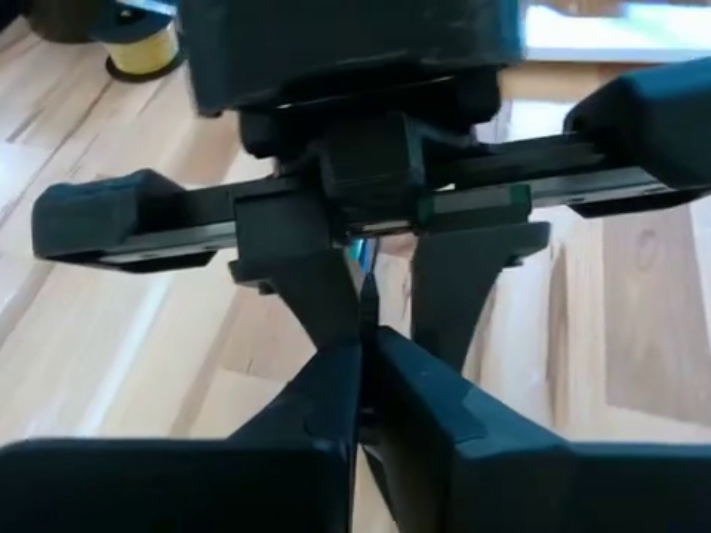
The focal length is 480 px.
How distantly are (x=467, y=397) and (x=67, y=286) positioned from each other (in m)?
0.258

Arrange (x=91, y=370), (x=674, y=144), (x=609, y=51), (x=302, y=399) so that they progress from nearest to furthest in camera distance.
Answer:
1. (x=302, y=399)
2. (x=674, y=144)
3. (x=91, y=370)
4. (x=609, y=51)

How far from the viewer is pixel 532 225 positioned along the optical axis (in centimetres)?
11.1

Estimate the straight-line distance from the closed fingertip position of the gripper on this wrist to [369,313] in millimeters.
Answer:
15

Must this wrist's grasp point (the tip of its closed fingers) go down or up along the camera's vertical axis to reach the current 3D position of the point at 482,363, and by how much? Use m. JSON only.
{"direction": "down", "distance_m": 0.025}

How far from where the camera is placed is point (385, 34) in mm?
73

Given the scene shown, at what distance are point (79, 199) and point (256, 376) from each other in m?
0.133

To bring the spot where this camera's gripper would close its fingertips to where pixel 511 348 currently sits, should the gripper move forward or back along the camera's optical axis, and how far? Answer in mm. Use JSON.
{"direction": "forward", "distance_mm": 124}

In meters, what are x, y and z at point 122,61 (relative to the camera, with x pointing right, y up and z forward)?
(-0.181, 0.159, 0.358)

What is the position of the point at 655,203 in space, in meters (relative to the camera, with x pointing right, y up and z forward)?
(0.087, 0.018, 0.146)

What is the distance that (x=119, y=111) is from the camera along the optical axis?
34.4 centimetres

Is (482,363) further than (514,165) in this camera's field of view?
Yes

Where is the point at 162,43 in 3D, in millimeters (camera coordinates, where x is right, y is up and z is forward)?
(-147, 169, 352)

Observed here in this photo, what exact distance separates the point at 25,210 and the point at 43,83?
0.469 feet

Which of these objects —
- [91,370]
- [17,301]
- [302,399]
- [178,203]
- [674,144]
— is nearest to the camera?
[302,399]

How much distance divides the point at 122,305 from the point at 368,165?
0.643ft

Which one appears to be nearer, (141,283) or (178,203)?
(178,203)

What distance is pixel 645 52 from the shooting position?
0.325m

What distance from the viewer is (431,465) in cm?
6.2

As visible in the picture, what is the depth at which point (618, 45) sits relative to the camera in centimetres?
32.7

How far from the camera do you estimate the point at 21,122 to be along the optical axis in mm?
341

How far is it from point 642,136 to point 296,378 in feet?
0.288

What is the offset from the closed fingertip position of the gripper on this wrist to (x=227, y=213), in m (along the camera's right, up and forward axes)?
(-0.036, 0.034, 0.019)

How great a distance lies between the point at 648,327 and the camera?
238mm

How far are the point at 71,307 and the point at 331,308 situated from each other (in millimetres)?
199

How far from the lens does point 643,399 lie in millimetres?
220
